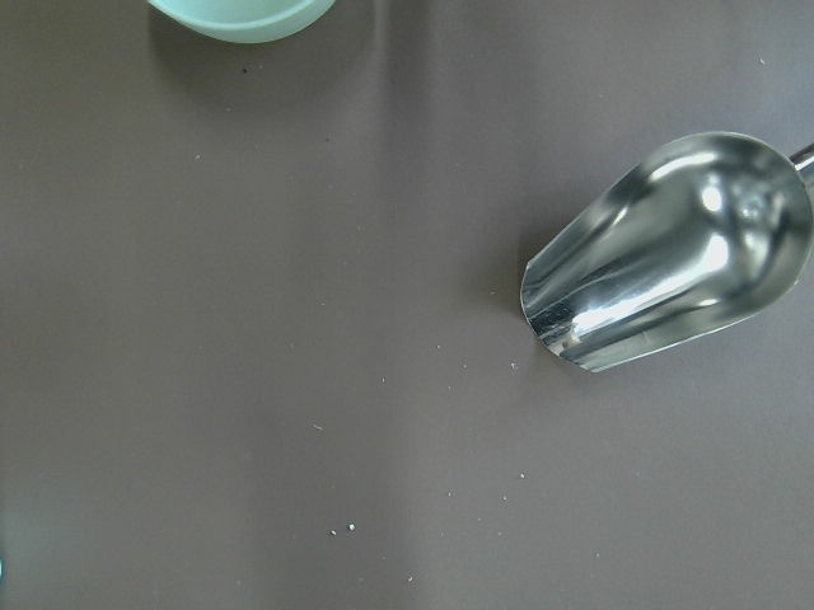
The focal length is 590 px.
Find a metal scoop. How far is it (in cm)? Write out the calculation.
Position in the image: (696, 240)
Edge pixels: (642, 163), (710, 332)
Apparent size = √((710 − 642)² + (332 − 163)²) = 182 px
Actual size ≈ 9.7 cm
Distance from the camera = focal length × actual size / apparent size = 590 × 9.7 / 182 = 31.4 cm
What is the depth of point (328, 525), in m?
0.340
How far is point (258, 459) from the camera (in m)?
0.343
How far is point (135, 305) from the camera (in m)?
0.349
